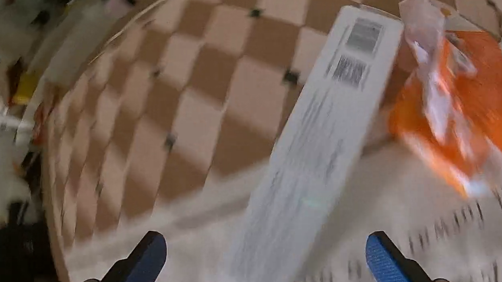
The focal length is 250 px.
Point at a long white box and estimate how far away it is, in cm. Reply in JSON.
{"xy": [315, 145], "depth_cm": 14.8}
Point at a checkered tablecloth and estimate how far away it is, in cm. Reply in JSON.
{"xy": [222, 21], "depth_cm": 18.8}
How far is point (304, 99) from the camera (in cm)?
15.4
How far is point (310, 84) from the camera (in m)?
0.153
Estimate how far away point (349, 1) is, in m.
0.154
